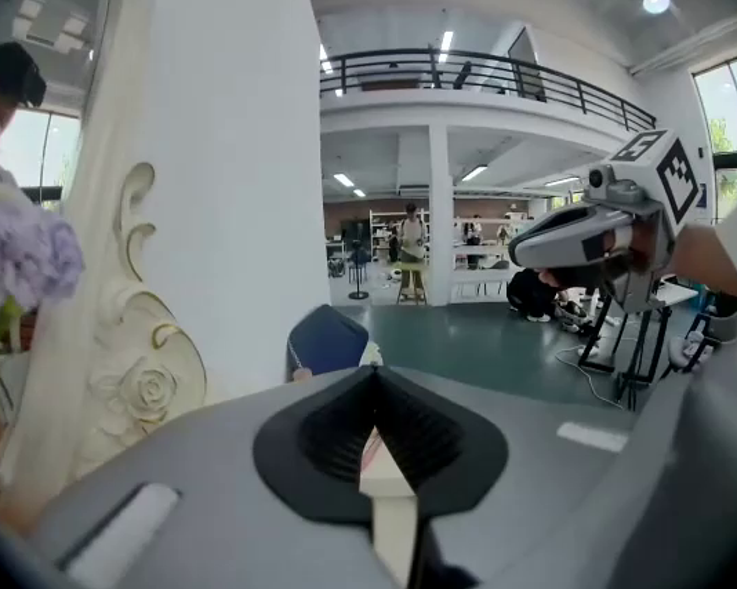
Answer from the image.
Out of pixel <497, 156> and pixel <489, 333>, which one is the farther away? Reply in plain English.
pixel <497, 156>
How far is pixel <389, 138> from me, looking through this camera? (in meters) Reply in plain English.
Around 2.37m.
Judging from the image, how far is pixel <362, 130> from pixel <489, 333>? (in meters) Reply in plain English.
2.79m or so.
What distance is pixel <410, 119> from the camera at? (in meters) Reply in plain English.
Depth: 1.92m.
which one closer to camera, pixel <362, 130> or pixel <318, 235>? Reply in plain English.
The closer one is pixel <318, 235>.
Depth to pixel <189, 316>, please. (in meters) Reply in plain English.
It's about 0.24m away.
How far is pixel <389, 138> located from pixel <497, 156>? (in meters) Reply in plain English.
1.95m or so.
